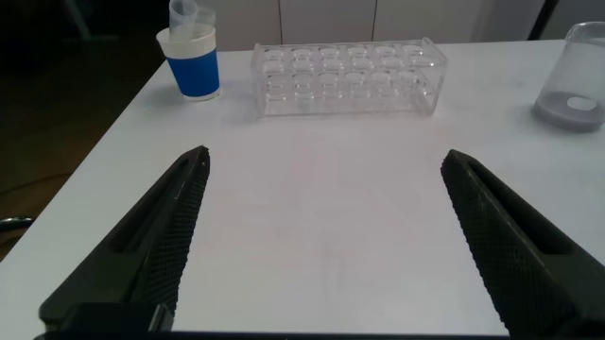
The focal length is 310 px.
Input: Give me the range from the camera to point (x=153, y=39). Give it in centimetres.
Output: 285.0 cm.
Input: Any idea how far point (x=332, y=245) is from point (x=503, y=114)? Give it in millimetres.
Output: 308 mm.
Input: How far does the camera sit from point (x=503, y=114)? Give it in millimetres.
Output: 398 mm.
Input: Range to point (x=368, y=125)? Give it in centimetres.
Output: 39.0 cm.
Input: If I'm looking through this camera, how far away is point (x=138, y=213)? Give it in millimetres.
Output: 82 mm.
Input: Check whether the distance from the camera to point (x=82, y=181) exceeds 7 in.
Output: Yep.
